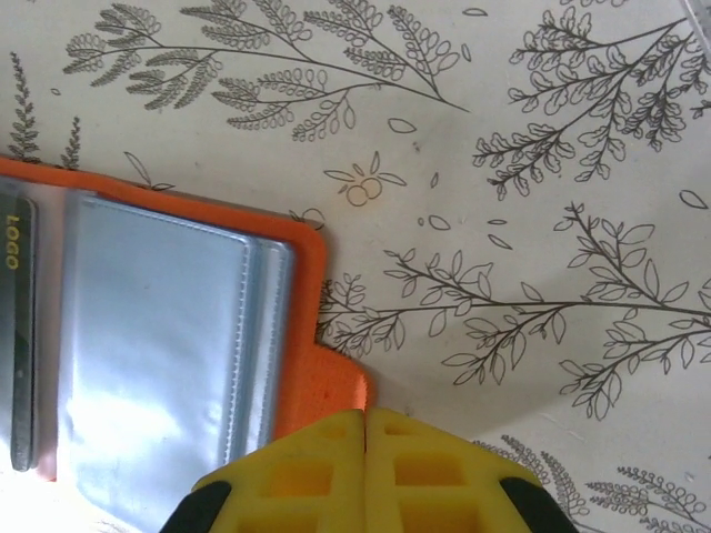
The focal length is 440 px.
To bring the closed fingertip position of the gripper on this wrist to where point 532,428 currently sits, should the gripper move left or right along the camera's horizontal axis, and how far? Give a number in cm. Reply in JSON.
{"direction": "right", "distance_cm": 4.0}

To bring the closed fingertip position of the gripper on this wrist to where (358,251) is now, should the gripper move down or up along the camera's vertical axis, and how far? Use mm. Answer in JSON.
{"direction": "up", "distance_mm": 39}

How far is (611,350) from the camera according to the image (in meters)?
0.09

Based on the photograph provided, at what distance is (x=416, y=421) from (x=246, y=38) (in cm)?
9.6

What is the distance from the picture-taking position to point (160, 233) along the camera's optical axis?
0.11m

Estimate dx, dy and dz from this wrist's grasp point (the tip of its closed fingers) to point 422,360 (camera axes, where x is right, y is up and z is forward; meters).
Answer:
(0.014, 0.013, 0.013)

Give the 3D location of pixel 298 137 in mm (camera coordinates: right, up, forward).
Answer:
(-15, 31, 106)

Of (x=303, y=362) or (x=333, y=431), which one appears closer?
(x=333, y=431)

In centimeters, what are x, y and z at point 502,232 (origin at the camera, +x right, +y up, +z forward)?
(3.2, 0.7, 9.6)

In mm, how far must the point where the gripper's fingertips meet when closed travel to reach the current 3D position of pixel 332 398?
19

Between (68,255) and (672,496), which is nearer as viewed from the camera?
(672,496)

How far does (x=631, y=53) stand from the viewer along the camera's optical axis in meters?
0.08

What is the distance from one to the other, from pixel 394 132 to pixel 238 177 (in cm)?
4.2

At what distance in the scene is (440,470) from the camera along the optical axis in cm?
7.1

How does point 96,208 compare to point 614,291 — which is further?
point 96,208

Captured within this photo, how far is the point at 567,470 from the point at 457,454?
4.8 centimetres

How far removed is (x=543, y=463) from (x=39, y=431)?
143 millimetres

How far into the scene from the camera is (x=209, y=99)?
11.1cm

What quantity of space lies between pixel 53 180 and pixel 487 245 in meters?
0.12

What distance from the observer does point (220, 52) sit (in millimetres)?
108

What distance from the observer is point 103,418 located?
4.83 inches

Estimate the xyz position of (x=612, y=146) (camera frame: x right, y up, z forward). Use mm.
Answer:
(52, 25, 88)

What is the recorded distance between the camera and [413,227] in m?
0.10

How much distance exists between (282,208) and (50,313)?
0.07 m

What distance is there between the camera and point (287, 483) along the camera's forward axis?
0.07 m
